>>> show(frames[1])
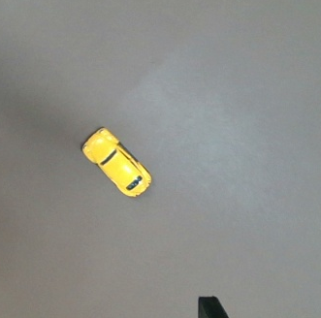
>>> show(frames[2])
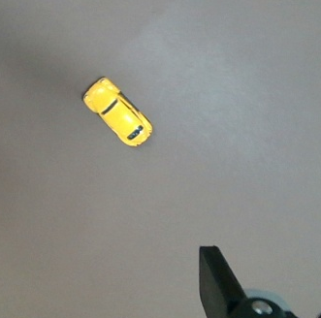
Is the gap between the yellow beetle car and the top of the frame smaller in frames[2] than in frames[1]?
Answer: yes
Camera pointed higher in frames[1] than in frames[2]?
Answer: yes
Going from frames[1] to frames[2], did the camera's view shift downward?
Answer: yes
